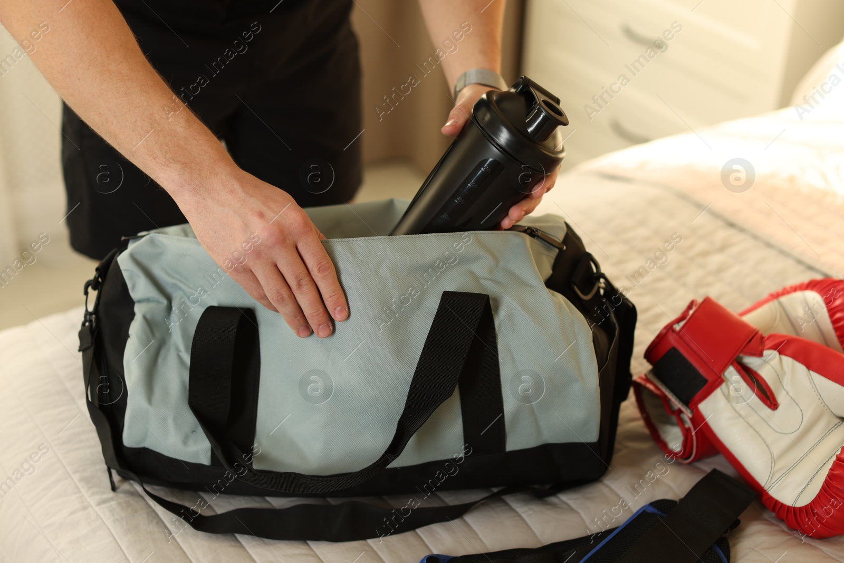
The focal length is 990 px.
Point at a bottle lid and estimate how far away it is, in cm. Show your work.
Location: (524, 123)
Edges: (486, 92), (562, 157)
Span in pixels = sqrt((562 - 486)^2 + (157 - 92)^2) = 100 px
Physical span: about 8.6 cm
Depth = focal length * physical span / span in pixels = 990 * 8.6 / 100 = 85.1 cm
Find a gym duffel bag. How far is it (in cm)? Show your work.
Location: (366, 385)
Edges: (88, 390), (628, 360)
Span in pixels = sqrt((628 - 88)^2 + (390 - 360)^2) = 541 px
Physical span: about 48.0 cm
Depth = focal length * physical span / span in pixels = 990 * 48.0 / 541 = 87.8 cm
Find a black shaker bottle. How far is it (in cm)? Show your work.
Location: (491, 162)
Edges: (420, 233), (555, 96)
Span in pixels = sqrt((555 - 420)^2 + (233 - 96)^2) = 192 px
Physical span: about 16.9 cm
Depth = focal length * physical span / span in pixels = 990 * 16.9 / 192 = 87.1 cm
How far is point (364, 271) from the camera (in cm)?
86.1
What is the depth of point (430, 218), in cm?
92.0
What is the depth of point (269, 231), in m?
0.809
